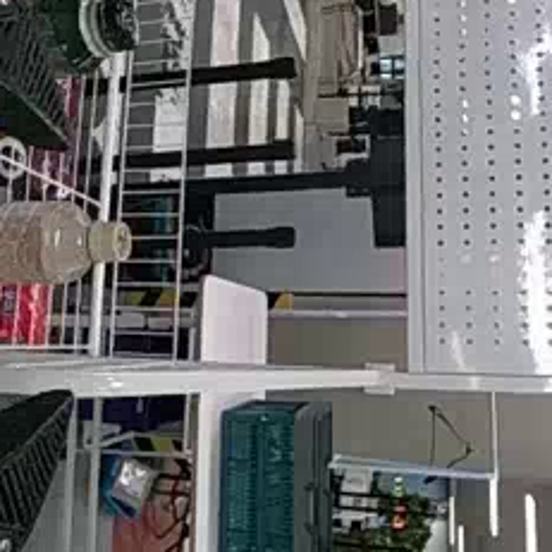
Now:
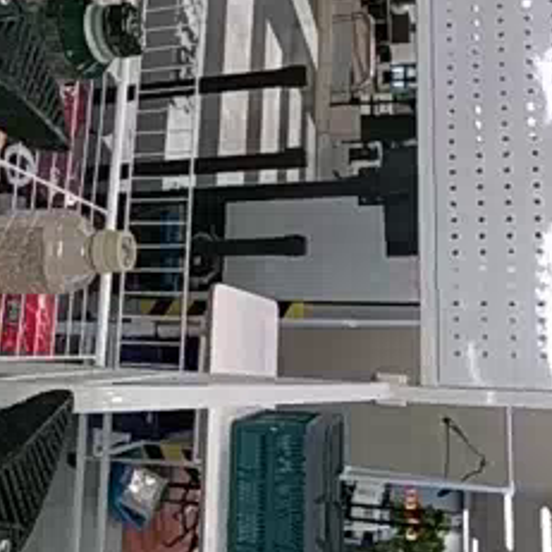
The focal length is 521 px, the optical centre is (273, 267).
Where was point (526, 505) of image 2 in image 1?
[511, 491]
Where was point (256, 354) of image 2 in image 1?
[246, 343]
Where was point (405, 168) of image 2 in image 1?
[392, 160]
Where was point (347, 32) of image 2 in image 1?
[335, 23]
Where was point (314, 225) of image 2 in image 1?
[303, 217]
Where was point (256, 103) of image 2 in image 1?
[244, 95]
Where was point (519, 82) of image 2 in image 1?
[503, 76]
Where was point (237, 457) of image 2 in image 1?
[228, 447]
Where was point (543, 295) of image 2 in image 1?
[525, 283]
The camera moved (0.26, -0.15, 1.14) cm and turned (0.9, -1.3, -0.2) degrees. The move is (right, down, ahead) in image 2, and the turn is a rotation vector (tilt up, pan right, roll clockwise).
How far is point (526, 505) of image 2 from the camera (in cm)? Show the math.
Same point in image 1: (511, 491)
Lens distortion: small
With the camera's turn undone = (511, 491) rotated by (-0.9, 1.3, 0.2) degrees = (526, 504)
Parallax in y = 504 - 505 = -1 px, too small to triangulate
Depth: about 343.5 cm
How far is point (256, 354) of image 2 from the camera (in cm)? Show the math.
Same point in image 1: (246, 343)
Lens distortion: small
With the camera's turn undone = (246, 343) rotated by (-0.9, 1.3, 0.2) degrees = (258, 351)
Parallax in y = 351 - 354 = -3 px, too small to triangulate
Depth: about 153.2 cm
